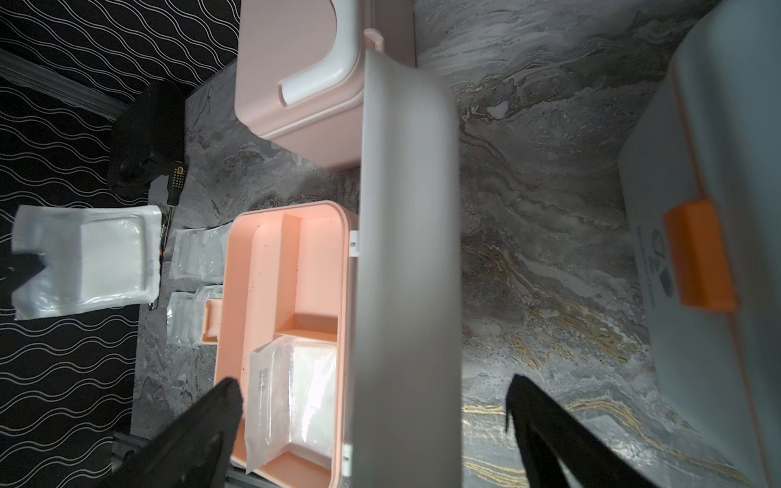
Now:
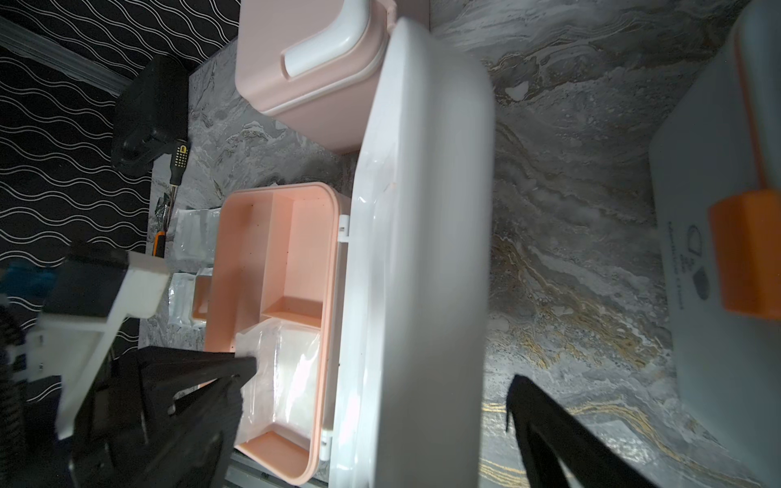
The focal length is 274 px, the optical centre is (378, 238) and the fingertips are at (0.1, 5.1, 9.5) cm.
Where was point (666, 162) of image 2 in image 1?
[631, 173]
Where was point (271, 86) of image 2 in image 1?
[269, 113]
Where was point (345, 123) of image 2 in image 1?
[341, 144]
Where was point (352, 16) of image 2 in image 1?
[343, 51]
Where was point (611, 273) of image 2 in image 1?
[592, 276]
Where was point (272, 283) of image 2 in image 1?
[283, 301]
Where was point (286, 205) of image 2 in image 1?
[295, 224]
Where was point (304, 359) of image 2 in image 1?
[320, 375]
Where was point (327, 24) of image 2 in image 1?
[321, 57]
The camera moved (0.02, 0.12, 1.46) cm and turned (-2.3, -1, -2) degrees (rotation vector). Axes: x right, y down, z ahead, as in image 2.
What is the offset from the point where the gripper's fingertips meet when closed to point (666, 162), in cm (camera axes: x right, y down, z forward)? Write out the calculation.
Match in image 1: (631, 173)
Lens distortion: small
Without the rotation = (631, 173) rotated by (2.3, 1, 2) degrees = (645, 169)
Parallax in x = 645 - 666 = -21 px
Pixels from centre = 645 - 378 = 267 px
Depth = (focal length · move right - pixels from centre · move ahead) / parallax = (274 · 0.02 - 267 · 1.46) / (-21) = (5.48 - 389.82) / (-21) = -384.34 / (-21) = 18.3 cm
Right of the camera ≈ 19.3 cm
Down from the camera ≈ -4.7 cm
Offset = (right, down, depth) - fingertips = (19.3, -4.7, 18.3) - (0.1, 5.1, 9.5) = (19.2, -9.8, 8.8) cm
Between the fingers? no
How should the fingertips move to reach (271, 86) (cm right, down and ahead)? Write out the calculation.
Match in image 1: (269, 113)
Lens distortion: small, but non-square pixels can throw off triangulation
Estimated depth ≈ 24.3 cm
Right of the camera ≈ -9.5 cm
Down from the camera ≈ -12.6 cm
Offset = (right, down, depth) - fingertips = (-9.5, -12.6, 24.3) - (0.1, 5.1, 9.5) = (-9.6, -17.7, 14.8) cm
Between the fingers? no
